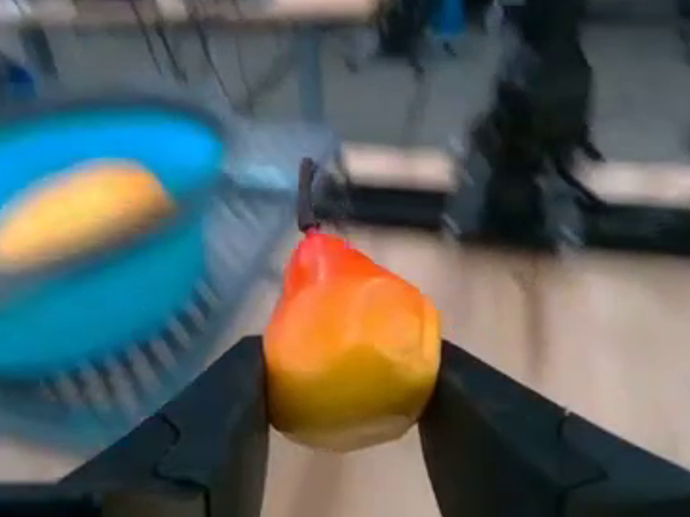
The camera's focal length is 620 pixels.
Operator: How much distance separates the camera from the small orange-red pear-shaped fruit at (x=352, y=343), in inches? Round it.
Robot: 3 in.
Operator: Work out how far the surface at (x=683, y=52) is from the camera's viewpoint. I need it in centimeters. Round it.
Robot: 360 cm, roughly.
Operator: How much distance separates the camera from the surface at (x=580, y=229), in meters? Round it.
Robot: 0.60 m, roughly.
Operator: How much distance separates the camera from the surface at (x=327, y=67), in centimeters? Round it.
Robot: It's 357 cm away.
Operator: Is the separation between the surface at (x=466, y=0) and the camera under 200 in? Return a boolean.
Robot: True
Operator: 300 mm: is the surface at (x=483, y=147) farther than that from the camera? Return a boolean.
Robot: True
